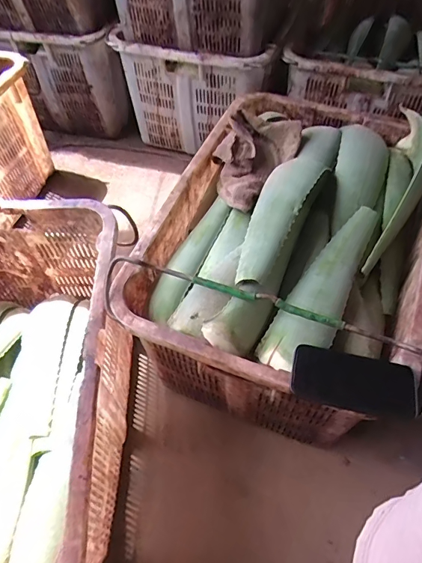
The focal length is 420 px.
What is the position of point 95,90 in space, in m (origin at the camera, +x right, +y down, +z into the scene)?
(-0.384, -0.635, 1.388)

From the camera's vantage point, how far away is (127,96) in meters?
1.430

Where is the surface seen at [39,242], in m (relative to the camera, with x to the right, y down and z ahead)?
(-0.359, -0.082, 0.874)

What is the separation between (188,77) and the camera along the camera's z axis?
121.6cm

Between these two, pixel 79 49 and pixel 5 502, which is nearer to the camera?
pixel 5 502

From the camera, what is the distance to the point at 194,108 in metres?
1.301

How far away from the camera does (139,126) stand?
1.466 meters

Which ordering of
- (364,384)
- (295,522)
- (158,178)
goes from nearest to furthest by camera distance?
(364,384) < (295,522) < (158,178)

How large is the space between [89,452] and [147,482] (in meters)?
0.357

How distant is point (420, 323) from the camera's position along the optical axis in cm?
63.6

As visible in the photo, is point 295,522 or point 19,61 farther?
point 19,61

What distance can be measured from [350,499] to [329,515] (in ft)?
0.165

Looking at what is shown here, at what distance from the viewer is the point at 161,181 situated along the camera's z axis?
54.16 inches

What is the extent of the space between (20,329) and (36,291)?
0.366 feet

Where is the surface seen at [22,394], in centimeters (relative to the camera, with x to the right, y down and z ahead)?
(-39.7, 23.7, 87.9)

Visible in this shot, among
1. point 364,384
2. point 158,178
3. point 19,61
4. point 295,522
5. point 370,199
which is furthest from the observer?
point 158,178

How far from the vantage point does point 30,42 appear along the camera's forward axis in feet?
4.255

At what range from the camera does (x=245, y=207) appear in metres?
0.792

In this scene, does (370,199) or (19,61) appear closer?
(370,199)

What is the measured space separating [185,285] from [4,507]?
508 mm

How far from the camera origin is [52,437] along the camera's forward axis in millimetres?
783

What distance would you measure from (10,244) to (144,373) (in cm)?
42.7

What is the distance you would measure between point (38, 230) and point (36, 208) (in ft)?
0.217
